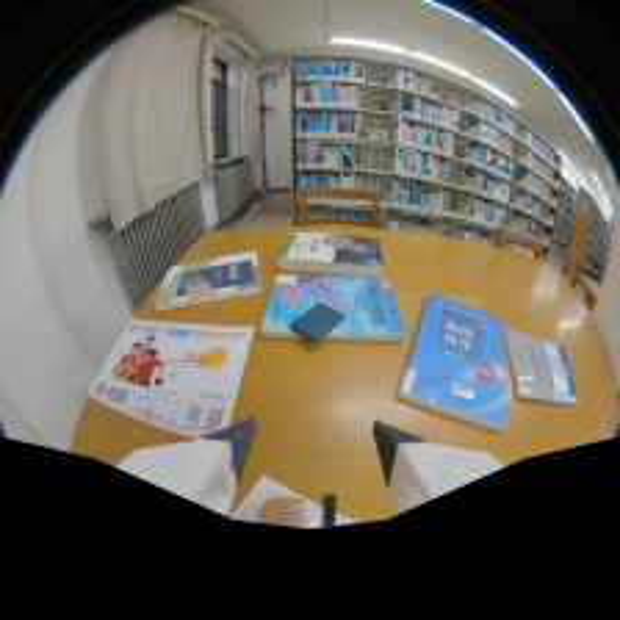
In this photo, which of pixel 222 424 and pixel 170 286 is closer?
pixel 222 424

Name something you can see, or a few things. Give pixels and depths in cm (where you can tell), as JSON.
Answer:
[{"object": "blue book", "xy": [460, 358], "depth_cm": 35.4}, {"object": "white poster", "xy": [172, 375], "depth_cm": 34.6}, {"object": "grey booklet", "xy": [538, 366]}, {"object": "wooden table", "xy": [347, 394], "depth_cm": 32.9}, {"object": "colourful book", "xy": [363, 308], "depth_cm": 45.5}, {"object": "magazine", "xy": [283, 507], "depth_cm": 19.0}]

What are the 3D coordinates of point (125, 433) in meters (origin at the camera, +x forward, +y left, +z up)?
(0.251, 0.285, -0.188)

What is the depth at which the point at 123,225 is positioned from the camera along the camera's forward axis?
967mm

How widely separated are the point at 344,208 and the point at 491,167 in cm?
182.4

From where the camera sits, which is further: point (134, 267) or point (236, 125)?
point (236, 125)

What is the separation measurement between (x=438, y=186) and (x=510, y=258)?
1.753 m

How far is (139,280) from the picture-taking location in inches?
50.96

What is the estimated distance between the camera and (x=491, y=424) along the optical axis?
0.830 ft

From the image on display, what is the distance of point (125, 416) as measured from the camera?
0.897 ft

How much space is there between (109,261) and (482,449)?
71.15 inches

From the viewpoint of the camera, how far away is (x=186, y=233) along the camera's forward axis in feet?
6.022

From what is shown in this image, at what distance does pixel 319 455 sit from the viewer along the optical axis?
0.855 feet

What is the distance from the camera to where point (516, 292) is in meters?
0.534

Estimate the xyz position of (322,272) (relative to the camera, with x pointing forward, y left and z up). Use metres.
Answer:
(0.568, -0.029, 0.093)

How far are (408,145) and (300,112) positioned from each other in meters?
1.027

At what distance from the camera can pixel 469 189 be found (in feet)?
6.110

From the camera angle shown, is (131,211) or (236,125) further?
(236,125)
